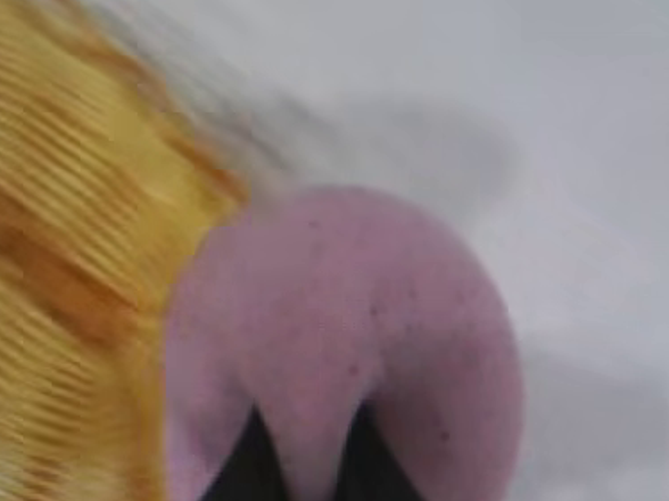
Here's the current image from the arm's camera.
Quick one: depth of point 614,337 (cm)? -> Estimated at 23.0cm.
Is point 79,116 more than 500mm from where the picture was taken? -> Nope
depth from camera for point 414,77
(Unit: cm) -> Around 23.2cm.
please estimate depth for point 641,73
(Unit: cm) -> About 23.0cm.
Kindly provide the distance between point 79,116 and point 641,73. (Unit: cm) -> That's roughly 14.2cm.
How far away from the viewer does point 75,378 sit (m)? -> Around 0.235m.
